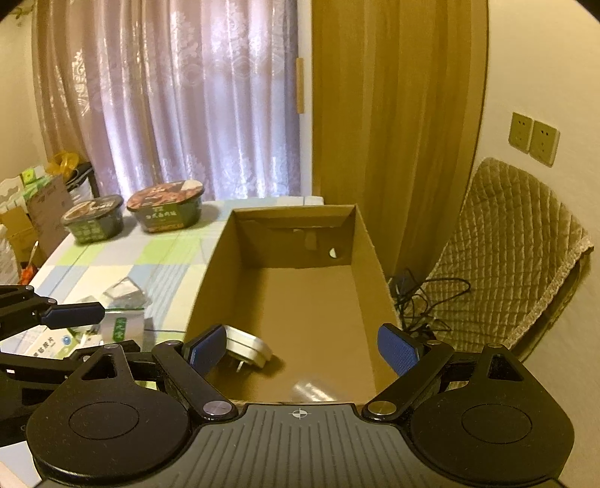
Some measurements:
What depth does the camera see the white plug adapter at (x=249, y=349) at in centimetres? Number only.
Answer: 32.3
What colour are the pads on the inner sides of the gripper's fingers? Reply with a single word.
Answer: Blue
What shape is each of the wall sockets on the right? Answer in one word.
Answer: Square
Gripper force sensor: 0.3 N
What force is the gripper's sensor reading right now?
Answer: The gripper's force sensor reads 0.3 N.
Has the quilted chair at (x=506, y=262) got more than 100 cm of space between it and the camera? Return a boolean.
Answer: false
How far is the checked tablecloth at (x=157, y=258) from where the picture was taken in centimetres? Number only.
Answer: 56.8
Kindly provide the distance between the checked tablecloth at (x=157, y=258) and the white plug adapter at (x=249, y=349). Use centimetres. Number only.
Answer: 36.9
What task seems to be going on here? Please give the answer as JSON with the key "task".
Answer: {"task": "putting items into or taking them out of an open cardboard box"}
